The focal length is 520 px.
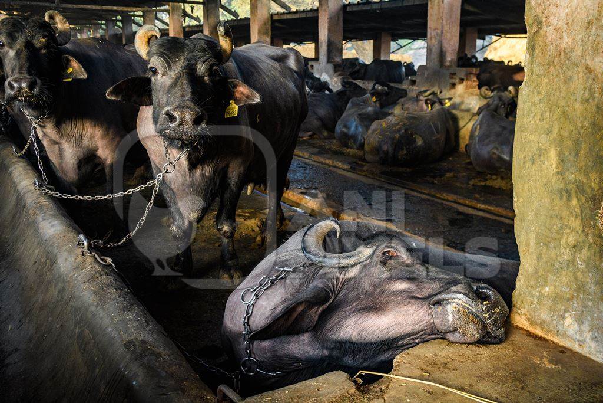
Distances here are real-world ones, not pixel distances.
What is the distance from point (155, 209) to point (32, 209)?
2366 millimetres

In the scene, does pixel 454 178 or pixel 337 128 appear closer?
pixel 454 178

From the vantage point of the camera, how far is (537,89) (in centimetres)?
235

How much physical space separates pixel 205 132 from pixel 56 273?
1358 millimetres

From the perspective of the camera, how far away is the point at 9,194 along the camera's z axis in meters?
5.26

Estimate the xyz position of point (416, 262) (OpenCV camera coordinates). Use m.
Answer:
(0.60, 0.32, 2.74)

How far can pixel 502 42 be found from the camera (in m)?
34.2

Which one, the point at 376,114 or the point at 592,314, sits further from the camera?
the point at 376,114

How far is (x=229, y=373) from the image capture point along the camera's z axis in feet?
9.24

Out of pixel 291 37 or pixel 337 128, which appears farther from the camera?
pixel 291 37

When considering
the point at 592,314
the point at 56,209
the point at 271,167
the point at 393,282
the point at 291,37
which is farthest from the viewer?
the point at 291,37

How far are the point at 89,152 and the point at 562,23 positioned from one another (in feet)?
14.4

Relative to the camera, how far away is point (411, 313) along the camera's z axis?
2494 millimetres

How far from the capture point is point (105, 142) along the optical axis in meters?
5.16

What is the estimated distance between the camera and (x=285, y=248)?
346 centimetres

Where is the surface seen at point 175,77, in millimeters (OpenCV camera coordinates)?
(-910, -900, 3799)

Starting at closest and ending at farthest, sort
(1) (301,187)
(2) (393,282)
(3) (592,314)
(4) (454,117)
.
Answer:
(3) (592,314), (2) (393,282), (1) (301,187), (4) (454,117)

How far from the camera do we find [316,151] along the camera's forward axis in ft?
34.2

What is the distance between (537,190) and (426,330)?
32.2 inches

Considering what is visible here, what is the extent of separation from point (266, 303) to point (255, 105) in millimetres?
2371

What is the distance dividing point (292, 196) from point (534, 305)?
200 inches

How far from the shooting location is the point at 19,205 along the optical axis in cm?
479

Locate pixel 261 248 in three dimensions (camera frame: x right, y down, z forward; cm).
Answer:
(-42, 49, 548)
